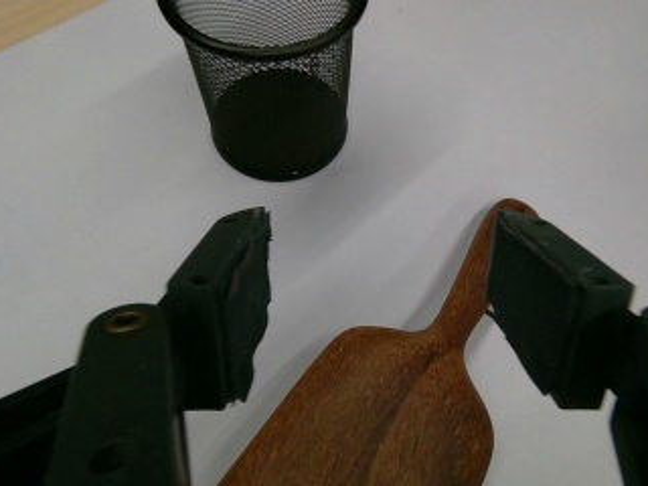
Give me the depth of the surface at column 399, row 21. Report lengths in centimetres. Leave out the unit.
31.7
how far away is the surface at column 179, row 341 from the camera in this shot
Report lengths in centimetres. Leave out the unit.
7.9
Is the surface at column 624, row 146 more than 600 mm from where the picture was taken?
No
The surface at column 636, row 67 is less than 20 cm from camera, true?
No
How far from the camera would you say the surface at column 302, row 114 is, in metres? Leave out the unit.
0.216
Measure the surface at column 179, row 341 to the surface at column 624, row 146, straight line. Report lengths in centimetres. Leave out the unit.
31.0
